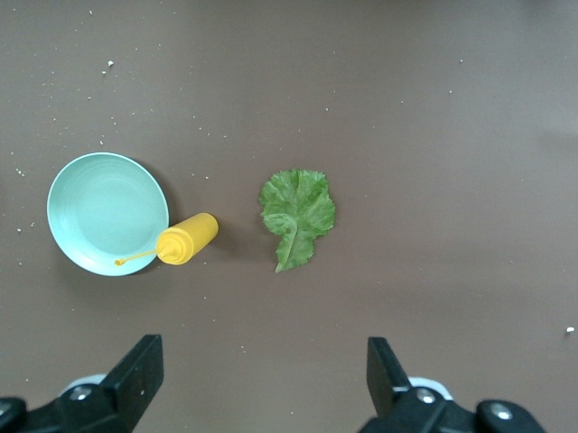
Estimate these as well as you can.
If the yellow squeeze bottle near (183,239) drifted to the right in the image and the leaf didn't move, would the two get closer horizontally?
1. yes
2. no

1

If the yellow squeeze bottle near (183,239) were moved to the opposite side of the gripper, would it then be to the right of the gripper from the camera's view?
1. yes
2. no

1

